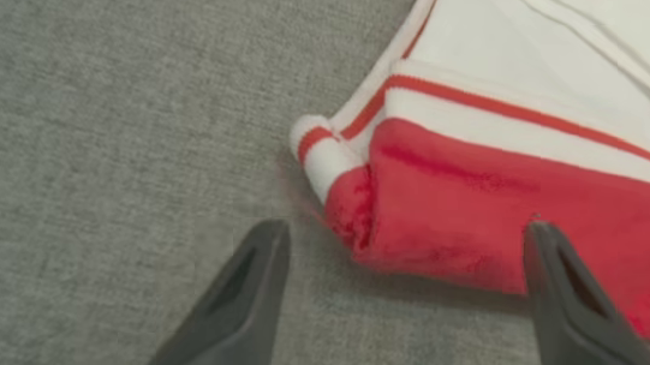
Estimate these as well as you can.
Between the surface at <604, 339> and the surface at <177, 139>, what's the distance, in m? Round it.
The distance is about 0.09 metres.

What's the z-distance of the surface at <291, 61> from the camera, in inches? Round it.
Estimated at 6 inches.

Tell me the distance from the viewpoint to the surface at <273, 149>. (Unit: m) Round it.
I'd estimate 0.13 metres.

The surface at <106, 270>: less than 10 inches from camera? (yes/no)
yes

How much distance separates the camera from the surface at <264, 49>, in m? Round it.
Around 0.15 metres.

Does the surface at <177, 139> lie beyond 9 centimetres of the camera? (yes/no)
yes

